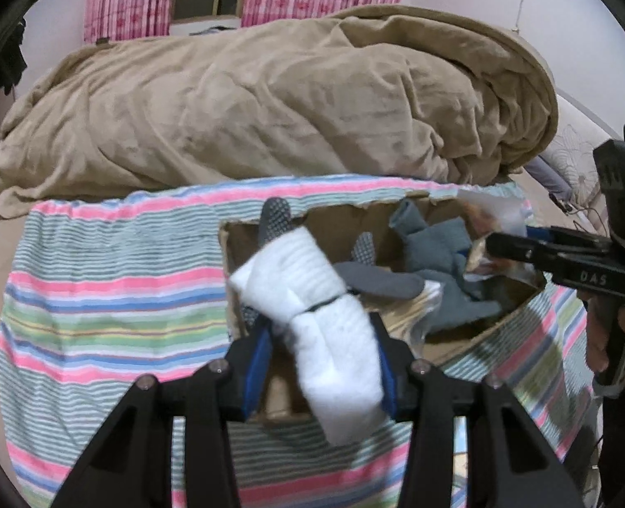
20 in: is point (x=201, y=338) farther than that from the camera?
No.
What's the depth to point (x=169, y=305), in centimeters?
Roughly 18.4 cm.
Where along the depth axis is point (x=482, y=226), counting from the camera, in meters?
Roughly 0.182 m.
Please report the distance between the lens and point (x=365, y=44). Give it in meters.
Roughly 0.343 m.
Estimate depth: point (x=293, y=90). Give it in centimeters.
Roughly 25.8 cm.
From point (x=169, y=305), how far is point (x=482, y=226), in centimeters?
Roughly 27.3 cm.
